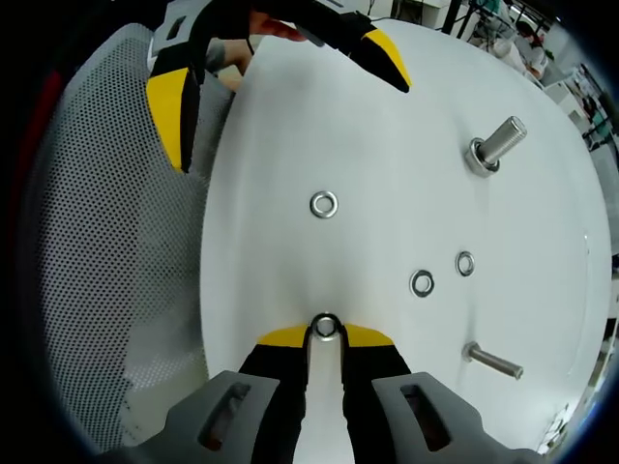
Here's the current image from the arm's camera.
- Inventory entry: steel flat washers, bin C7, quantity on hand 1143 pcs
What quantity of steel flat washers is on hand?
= 1143 pcs
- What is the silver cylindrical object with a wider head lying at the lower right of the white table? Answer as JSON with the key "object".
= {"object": "bolt"}
- Determine whether the lone washer at column 324, row 204 is wider than 2 inches.
= no
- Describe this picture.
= Black and yellow gripper fingers hold a small metal ring over a white table where more metal rings and two bolts are spread out.
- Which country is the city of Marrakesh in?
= Morocco
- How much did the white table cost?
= Can't tell from the photo
